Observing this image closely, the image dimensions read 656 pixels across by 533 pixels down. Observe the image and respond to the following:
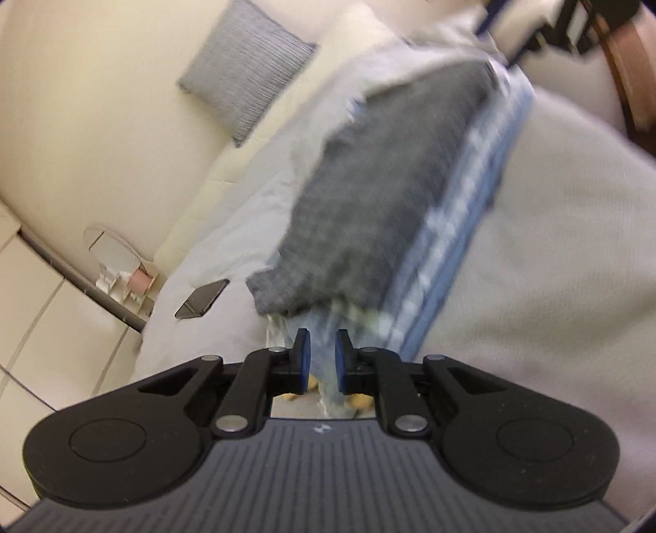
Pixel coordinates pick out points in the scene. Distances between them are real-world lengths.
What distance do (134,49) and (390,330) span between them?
1.39 meters

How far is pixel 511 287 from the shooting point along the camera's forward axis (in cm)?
12.6

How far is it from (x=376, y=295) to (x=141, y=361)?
60.9cm

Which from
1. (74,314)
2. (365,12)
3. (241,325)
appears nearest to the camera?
(241,325)

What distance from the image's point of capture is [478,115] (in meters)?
0.18

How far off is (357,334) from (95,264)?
225.3cm

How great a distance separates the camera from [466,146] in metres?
0.18

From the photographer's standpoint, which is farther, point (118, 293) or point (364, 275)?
point (118, 293)

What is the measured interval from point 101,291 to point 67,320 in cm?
36.1

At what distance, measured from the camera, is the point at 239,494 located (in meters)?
0.04

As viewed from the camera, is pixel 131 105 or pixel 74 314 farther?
pixel 74 314

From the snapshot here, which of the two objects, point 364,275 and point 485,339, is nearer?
point 485,339

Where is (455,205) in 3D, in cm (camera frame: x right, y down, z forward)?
(7.8, -3.4, 16.8)

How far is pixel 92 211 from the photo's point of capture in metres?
1.44

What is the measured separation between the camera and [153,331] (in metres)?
0.58

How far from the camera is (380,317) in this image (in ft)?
0.52

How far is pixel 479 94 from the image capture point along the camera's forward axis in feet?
0.60

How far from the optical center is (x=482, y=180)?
16.8 cm

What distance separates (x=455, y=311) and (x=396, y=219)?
62 mm

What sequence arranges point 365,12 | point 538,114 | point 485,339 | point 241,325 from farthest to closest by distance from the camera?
point 365,12, point 241,325, point 538,114, point 485,339

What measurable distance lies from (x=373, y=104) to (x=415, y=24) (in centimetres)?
77.8

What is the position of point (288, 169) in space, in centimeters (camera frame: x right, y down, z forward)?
(-7.0, -19.0, 60.3)

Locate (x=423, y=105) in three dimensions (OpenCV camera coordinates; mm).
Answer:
(84, -132, 224)
